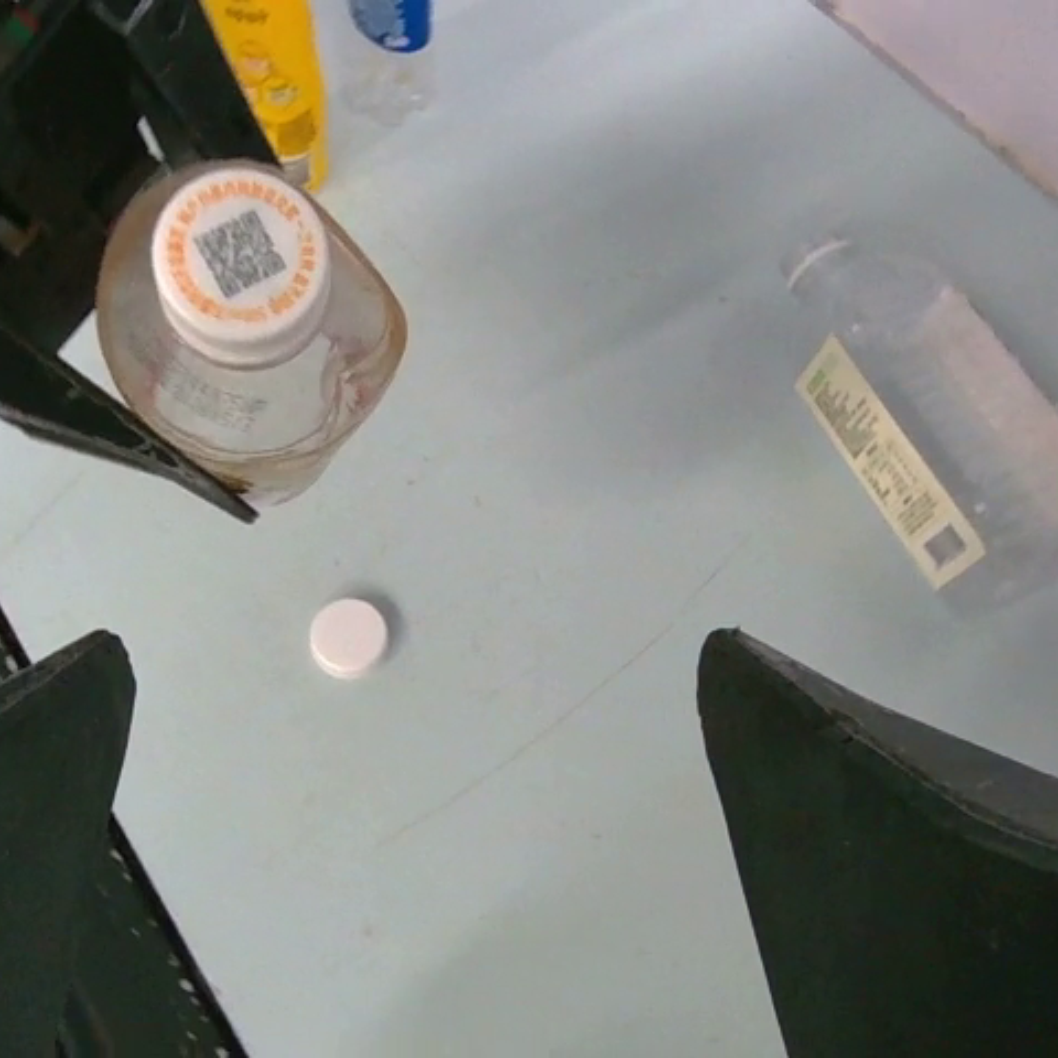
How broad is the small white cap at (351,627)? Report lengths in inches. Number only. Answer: 1.5
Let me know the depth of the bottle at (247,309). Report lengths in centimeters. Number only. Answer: 15.3
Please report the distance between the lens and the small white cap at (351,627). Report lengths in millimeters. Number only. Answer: 482
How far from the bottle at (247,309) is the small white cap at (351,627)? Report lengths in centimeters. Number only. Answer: 33.9
